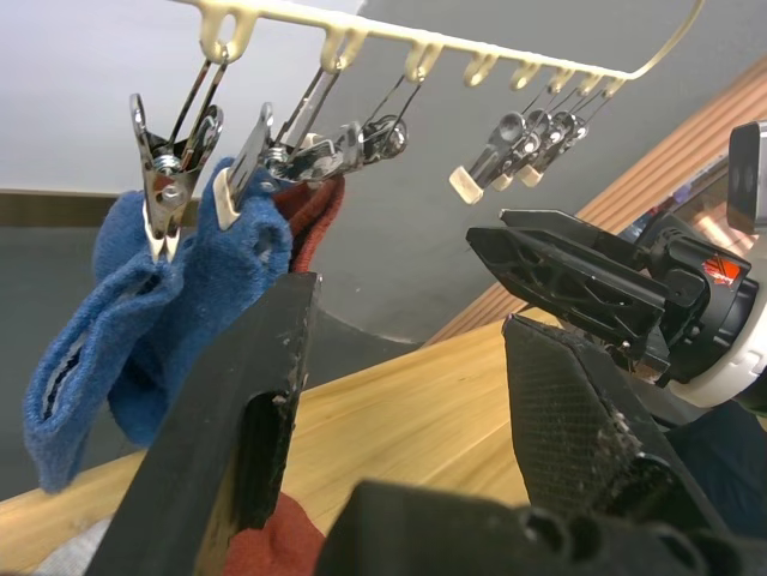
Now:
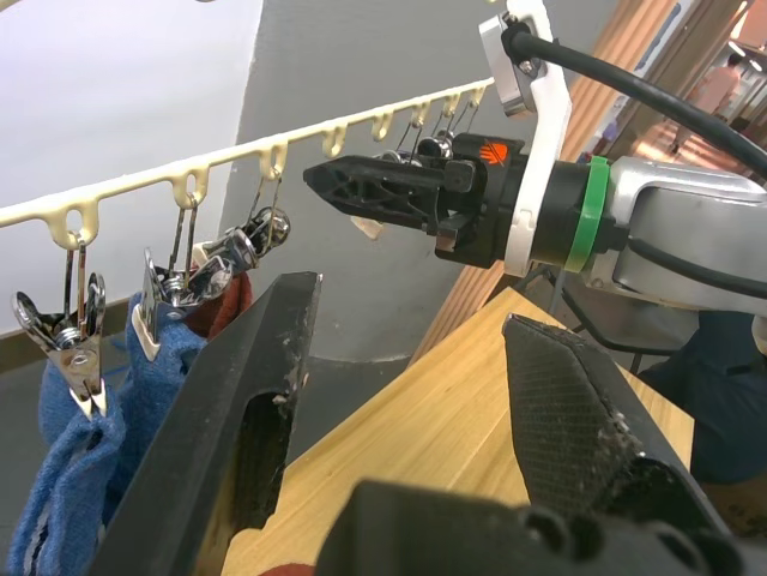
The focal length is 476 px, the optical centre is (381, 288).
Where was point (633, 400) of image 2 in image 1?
on the gripper
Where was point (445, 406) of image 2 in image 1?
[454, 393]
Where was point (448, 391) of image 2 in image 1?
[461, 381]
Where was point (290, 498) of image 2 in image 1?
hidden
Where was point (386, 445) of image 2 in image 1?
[388, 411]
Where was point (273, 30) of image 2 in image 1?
out of view
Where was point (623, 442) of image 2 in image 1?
on the gripper
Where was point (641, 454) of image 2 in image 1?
on the gripper
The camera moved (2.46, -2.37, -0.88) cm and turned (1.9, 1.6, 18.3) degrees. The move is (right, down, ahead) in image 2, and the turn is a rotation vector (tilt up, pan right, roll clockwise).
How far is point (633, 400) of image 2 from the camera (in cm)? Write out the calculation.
Match in image 1: it moves with the camera, so can't triangulate
Depth by eye ≈ 7.0 cm
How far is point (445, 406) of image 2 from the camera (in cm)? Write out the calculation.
Match in image 1: (454, 393)
Lens distortion: small
With the camera's turn undone = (454, 393) rotated by (-1.9, -1.6, -18.3) degrees = (473, 383)
Parallax in x = 473 − 445 = 28 px
Pixels from centre = 473 − 381 = 92 px
Depth = (focal length × move right − pixels from centre × move ahead) / parallax = (476 × 2.46 − 92 × (-0.88)) / 28 = (1170.96 − (-80.96)) / 28 = 1251.92 / 28 = 44.7 cm
